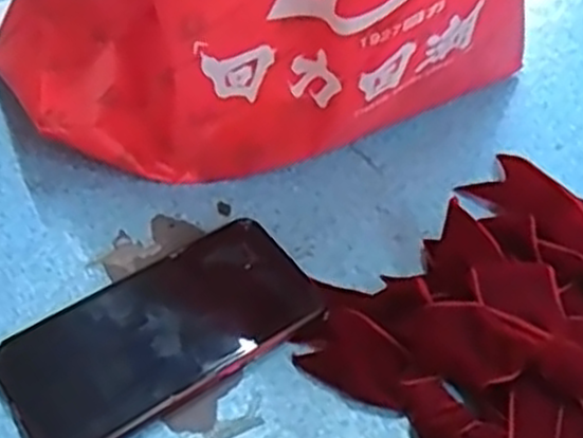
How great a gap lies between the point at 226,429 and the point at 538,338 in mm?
150

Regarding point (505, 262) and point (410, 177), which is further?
point (410, 177)

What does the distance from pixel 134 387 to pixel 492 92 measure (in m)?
0.316

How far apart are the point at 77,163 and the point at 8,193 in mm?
44

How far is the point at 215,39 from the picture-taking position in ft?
1.321

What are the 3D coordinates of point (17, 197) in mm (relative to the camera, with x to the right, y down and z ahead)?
(-161, -13, 470)

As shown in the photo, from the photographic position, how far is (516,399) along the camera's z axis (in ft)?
1.255

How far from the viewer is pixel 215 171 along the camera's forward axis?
0.481m

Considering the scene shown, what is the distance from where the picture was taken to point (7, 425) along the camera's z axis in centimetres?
38.0

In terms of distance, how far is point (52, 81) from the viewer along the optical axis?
0.447 m

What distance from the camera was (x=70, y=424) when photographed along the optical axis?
37.0 centimetres

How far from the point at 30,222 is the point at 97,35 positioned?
0.370ft

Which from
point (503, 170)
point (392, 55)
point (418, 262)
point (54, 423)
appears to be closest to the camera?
point (54, 423)

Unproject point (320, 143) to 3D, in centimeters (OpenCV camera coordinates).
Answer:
(1.6, -4.3, 46.0)

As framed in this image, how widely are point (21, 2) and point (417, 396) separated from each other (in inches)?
13.92

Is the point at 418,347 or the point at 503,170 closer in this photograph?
the point at 418,347

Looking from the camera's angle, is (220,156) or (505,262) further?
(220,156)

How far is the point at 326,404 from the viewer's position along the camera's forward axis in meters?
0.398

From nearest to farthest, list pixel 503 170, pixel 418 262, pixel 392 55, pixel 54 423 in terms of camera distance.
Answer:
pixel 54 423
pixel 392 55
pixel 418 262
pixel 503 170

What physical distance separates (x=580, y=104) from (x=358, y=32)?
236 millimetres

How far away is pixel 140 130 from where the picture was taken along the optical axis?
18.41 inches

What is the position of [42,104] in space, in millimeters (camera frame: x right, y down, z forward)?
(-139, -64, 445)

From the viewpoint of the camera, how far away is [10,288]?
0.427m
